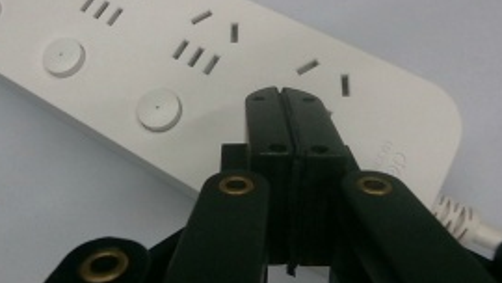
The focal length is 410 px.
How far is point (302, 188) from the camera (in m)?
0.084
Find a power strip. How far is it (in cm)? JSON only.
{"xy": [138, 49], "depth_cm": 14.5}
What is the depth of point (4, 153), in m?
0.170
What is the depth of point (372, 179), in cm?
8.0
